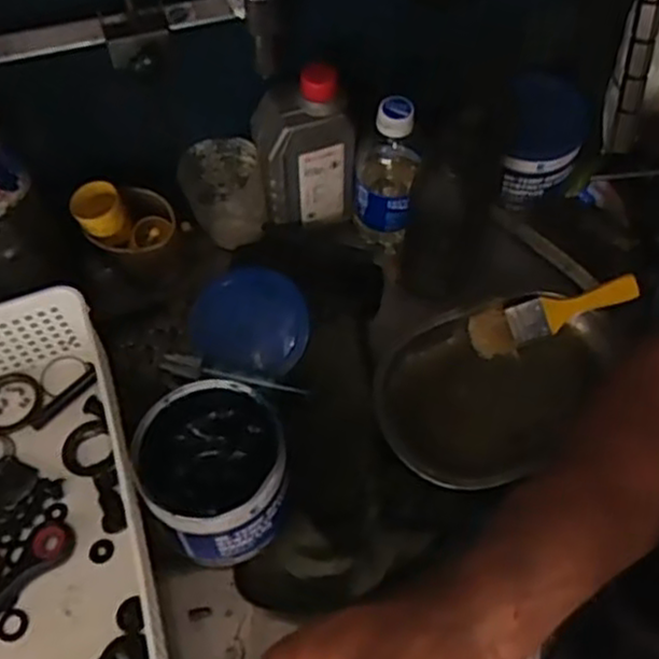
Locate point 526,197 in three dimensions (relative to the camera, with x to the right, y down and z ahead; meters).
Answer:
(0.191, -0.129, 0.723)

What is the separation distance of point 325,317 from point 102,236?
0.644ft

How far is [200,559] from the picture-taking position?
1.855 ft

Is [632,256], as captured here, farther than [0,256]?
Yes

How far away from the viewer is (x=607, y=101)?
679mm

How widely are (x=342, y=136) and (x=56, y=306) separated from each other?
0.870ft

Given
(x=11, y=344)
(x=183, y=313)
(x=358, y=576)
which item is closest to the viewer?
(x=358, y=576)

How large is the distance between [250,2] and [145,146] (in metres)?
0.172

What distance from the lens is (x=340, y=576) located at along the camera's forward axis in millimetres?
561

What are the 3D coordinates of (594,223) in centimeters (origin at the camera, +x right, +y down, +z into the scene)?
(26.0, -10.4, 72.6)

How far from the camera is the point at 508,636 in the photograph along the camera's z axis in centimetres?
32.9

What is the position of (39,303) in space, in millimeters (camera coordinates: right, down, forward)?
(-222, -22, 600)

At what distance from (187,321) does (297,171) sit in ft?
0.532

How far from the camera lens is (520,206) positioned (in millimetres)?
735

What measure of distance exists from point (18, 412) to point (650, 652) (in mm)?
492

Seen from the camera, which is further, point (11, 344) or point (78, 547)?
point (11, 344)

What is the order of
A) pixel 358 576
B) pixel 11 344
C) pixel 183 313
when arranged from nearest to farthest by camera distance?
pixel 358 576 < pixel 11 344 < pixel 183 313

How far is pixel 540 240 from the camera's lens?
711 mm

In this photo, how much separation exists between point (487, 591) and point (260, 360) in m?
0.379

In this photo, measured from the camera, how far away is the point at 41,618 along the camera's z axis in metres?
0.544

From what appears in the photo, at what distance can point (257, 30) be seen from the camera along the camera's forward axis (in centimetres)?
55.8

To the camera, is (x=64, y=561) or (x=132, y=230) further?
(x=132, y=230)

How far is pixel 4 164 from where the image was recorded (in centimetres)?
51.5
